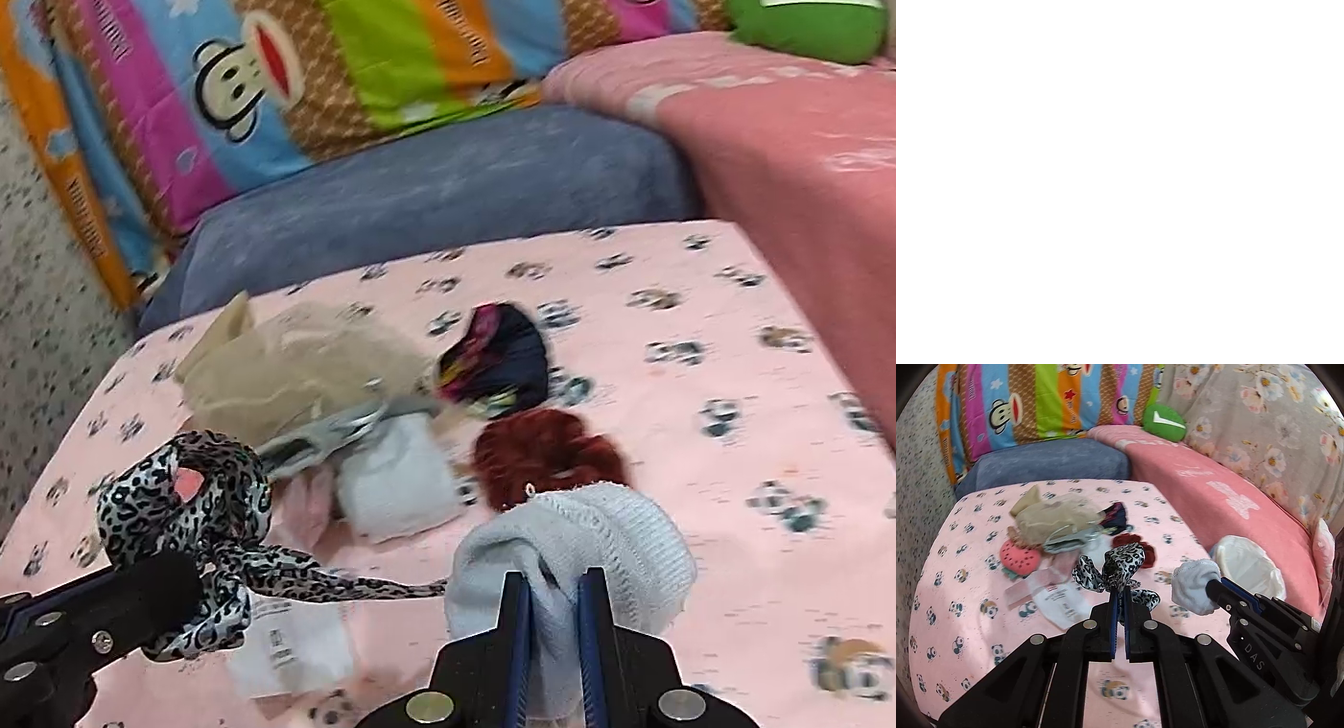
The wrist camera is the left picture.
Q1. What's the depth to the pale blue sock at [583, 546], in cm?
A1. 12.0cm

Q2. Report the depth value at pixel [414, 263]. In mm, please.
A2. 565mm

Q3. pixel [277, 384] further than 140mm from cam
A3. Yes

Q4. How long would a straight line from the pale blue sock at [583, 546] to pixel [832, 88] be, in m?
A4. 0.916m

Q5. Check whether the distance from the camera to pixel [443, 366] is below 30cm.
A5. No

